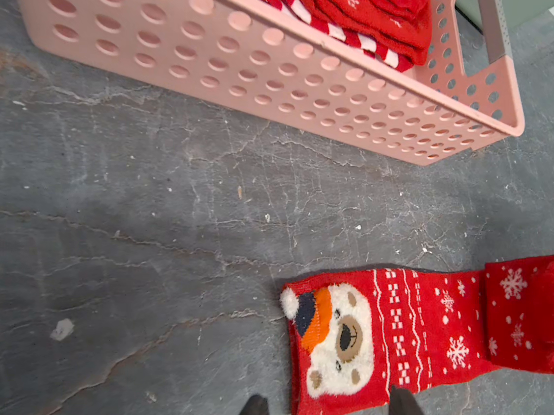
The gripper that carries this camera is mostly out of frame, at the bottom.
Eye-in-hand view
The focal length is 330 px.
offset from gripper axis to the pink perforated basket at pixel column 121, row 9 = 80 mm left and 101 mm up
TCP to the pink perforated basket along tool axis = 87 mm
